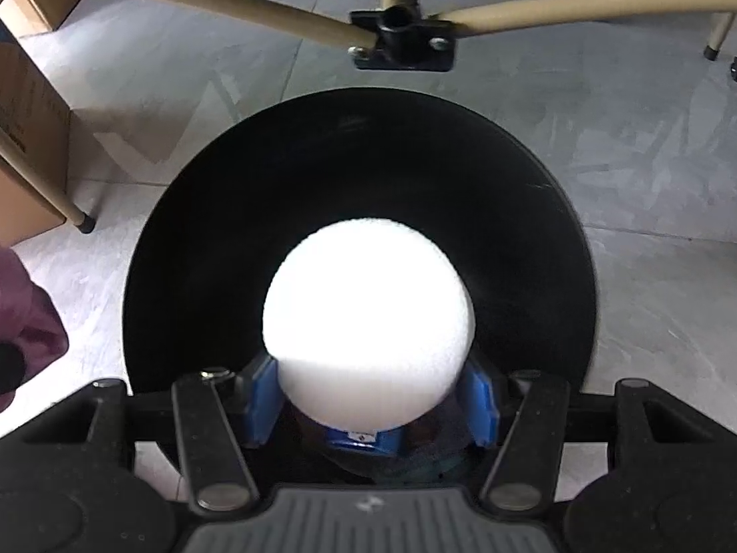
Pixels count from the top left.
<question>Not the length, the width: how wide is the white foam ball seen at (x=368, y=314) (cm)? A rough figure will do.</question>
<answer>approximately 5 cm</answer>
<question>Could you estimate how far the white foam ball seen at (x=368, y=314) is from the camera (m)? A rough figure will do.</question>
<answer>approximately 0.12 m</answer>
